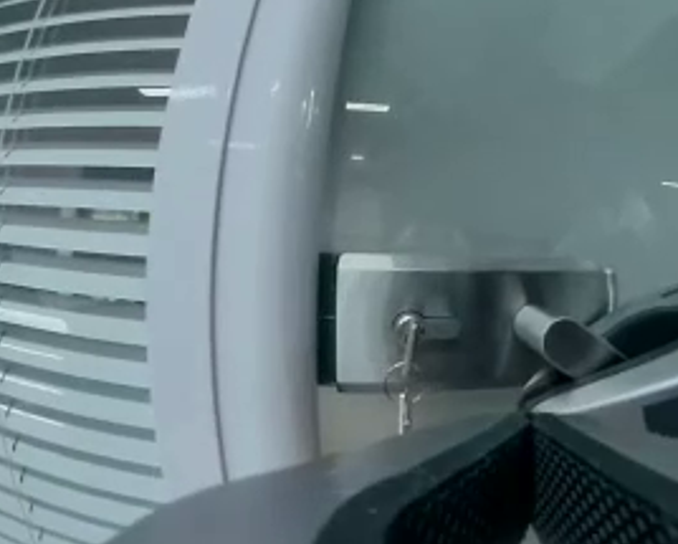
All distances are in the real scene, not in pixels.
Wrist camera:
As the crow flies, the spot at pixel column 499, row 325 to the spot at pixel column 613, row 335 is 5.8 centimeters.
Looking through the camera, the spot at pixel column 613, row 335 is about 14.9 centimeters away.
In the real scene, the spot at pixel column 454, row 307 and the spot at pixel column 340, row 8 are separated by 16.7 centimeters, point to point.
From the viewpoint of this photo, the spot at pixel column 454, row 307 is 18.5 centimeters away.
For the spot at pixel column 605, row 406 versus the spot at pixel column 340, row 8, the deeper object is the spot at pixel column 340, row 8.
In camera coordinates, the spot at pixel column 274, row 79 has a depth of 17.7 centimeters.
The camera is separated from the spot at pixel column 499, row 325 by 18.0 centimeters.
